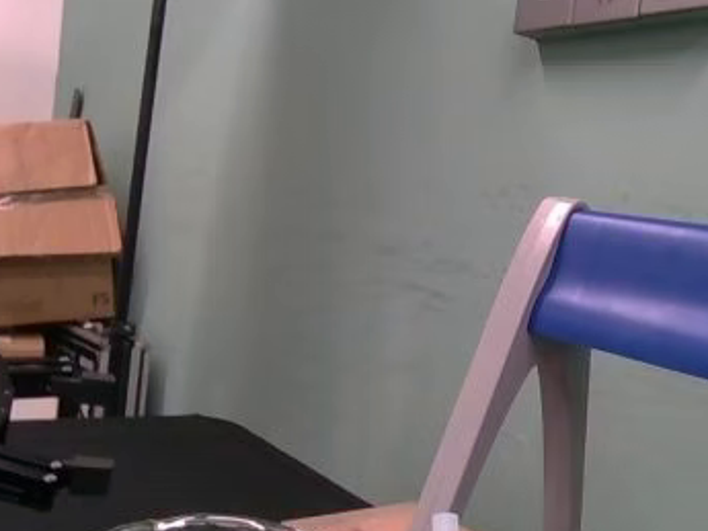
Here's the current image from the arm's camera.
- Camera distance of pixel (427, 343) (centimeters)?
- About 108.7 centimeters.
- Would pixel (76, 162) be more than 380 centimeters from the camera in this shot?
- no
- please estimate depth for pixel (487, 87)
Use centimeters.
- 102.9 centimeters, roughly.
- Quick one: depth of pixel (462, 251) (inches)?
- 41.0 inches, roughly.
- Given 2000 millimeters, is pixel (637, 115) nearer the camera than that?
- yes
